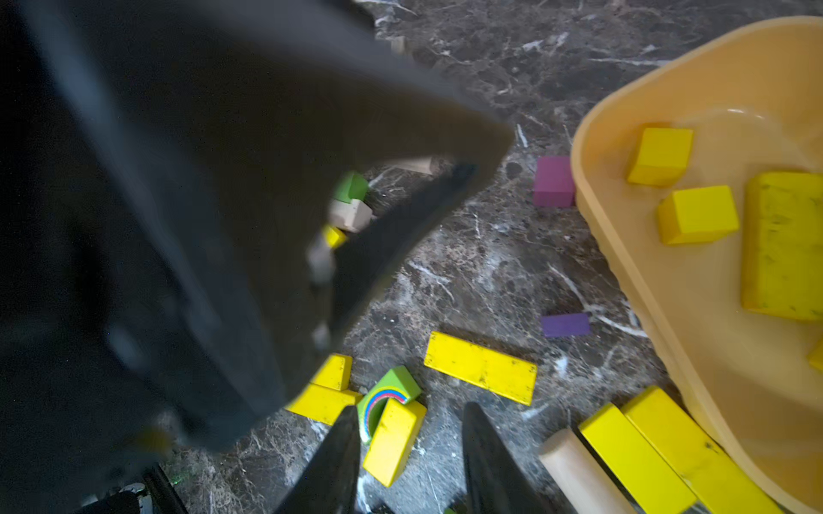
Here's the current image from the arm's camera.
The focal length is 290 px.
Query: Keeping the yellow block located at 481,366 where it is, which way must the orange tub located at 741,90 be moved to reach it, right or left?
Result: left
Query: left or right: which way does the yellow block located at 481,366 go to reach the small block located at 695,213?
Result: right
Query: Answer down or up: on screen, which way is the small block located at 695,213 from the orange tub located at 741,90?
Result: down
